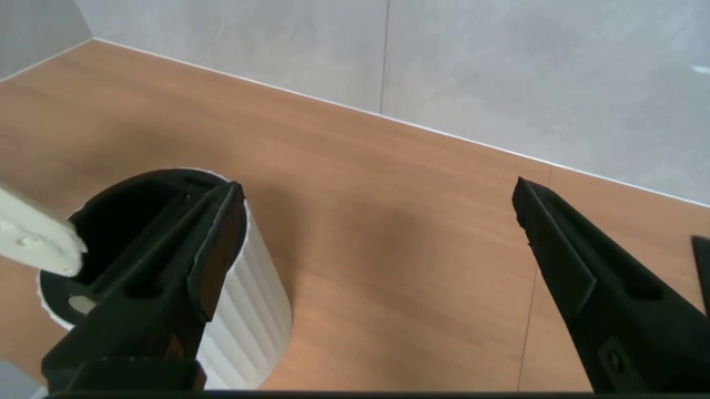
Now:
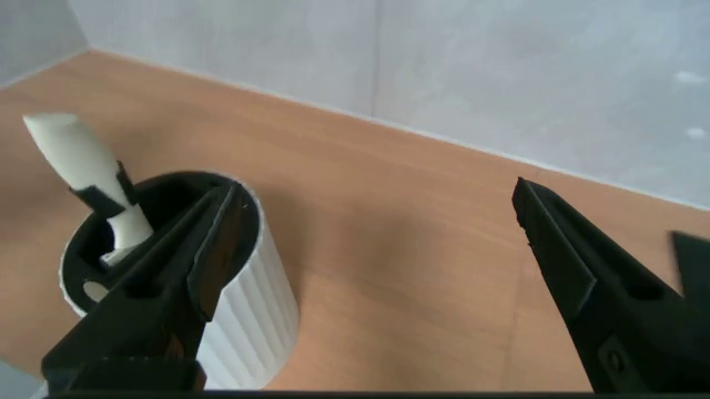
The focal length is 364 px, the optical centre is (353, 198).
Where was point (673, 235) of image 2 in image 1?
[693, 240]
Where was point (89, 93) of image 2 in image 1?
[91, 86]
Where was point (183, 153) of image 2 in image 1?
[185, 148]
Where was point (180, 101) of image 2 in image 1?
[183, 95]
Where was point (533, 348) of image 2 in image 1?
[545, 358]
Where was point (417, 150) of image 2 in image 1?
[425, 147]
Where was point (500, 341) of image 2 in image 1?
[511, 350]
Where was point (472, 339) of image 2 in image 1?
[480, 347]
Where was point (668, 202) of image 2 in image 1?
[690, 204]
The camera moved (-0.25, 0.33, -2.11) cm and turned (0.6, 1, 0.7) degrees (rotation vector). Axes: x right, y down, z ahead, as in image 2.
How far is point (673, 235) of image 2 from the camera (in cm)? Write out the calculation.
In image 1: (693, 240)
Lens distortion: small
Corrected for the turn = (693, 240) rotated by (-0.6, -1, -0.7) degrees = (682, 239)
Shift in x = 682 − 673 = 9 px, too small to triangulate
Depth ≈ 55.0 cm
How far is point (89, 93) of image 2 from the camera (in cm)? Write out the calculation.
In image 1: (91, 86)
Lens distortion: small
Corrected for the turn = (91, 86) rotated by (-0.6, -1, -0.7) degrees = (81, 92)
Shift in x = 81 − 89 = -8 px, too small to triangulate
Depth ≈ 83.6 cm
